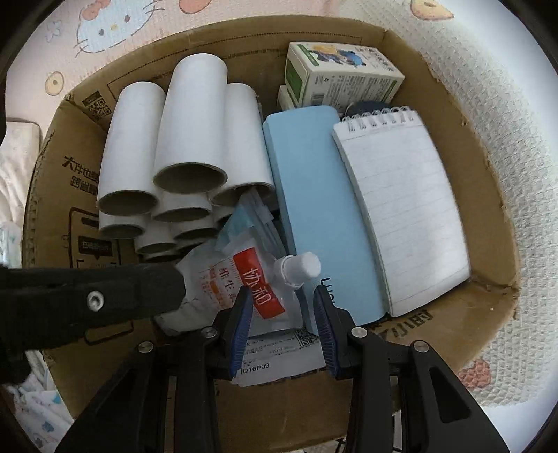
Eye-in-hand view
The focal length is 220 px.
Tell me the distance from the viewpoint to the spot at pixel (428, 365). 5.7 centimetres from the camera.
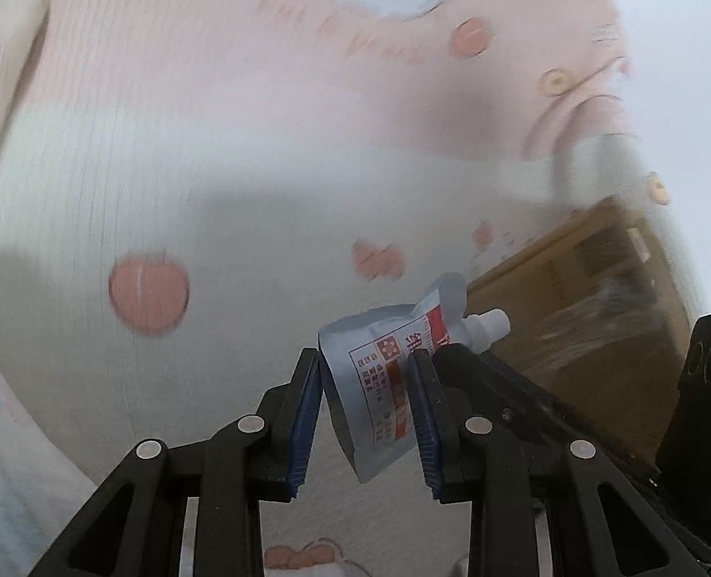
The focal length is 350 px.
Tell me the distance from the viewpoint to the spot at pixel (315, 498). 20.2 centimetres from the camera.
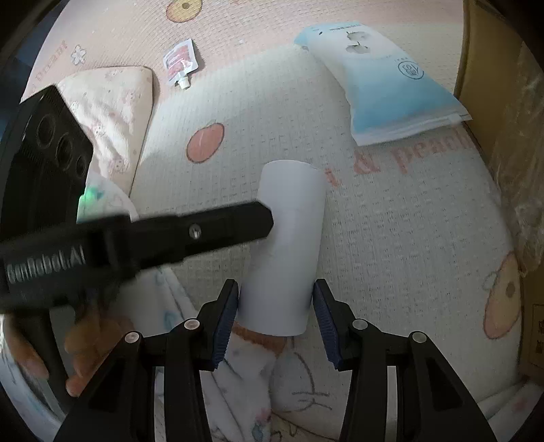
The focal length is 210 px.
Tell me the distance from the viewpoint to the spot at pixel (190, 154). 23.7 centimetres from the camera.
